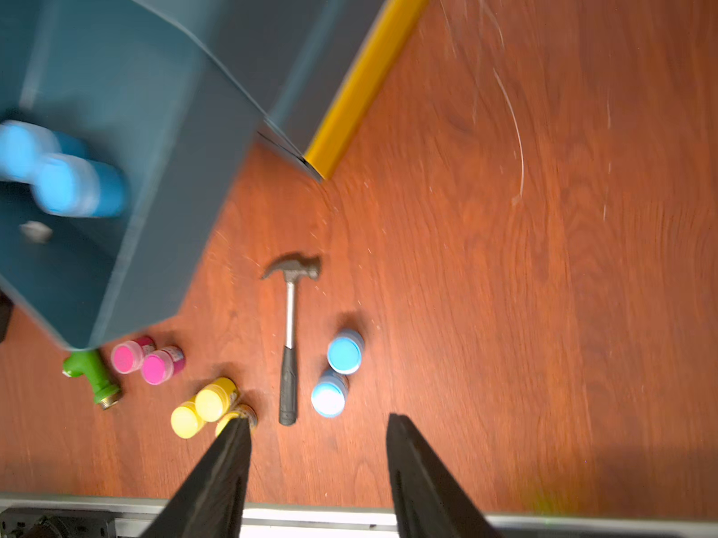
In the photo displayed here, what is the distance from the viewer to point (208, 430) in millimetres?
341

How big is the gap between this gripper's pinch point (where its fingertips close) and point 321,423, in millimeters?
255

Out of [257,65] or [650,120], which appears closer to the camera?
[257,65]

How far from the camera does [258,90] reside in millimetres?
136

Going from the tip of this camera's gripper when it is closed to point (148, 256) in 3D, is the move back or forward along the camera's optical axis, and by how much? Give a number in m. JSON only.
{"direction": "forward", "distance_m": 0.034}

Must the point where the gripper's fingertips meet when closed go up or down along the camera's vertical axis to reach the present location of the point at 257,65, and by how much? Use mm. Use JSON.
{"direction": "up", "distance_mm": 133}

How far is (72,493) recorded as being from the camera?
0.368m

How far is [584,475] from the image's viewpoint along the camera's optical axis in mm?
303

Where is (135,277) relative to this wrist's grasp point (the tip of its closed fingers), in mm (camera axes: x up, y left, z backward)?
(45, 92, -33)

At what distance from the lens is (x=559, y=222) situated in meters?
0.291

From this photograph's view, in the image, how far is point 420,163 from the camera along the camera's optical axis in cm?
30.1

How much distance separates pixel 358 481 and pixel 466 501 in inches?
12.08

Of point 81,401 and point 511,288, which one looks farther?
point 81,401

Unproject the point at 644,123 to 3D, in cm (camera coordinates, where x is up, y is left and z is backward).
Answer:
(11.2, -23.2, -28.0)

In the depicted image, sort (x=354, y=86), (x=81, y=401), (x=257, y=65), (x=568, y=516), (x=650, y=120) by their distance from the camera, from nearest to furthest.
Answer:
1. (x=257, y=65)
2. (x=354, y=86)
3. (x=650, y=120)
4. (x=568, y=516)
5. (x=81, y=401)

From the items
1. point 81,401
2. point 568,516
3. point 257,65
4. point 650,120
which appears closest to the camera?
point 257,65

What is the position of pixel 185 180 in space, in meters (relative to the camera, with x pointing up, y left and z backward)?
(0.037, 0.078, -0.126)

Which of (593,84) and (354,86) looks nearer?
(354,86)

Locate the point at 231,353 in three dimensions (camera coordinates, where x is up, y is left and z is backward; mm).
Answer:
(-90, 148, -333)

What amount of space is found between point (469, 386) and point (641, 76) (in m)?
0.284

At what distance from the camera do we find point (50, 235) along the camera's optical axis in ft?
0.534

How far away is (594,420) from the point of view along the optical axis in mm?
299

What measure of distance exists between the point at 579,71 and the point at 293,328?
1.110 ft

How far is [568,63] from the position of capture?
0.283 m

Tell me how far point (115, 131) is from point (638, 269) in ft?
1.362

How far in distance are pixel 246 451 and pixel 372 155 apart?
0.883 ft

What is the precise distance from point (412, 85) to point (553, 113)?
12.5cm
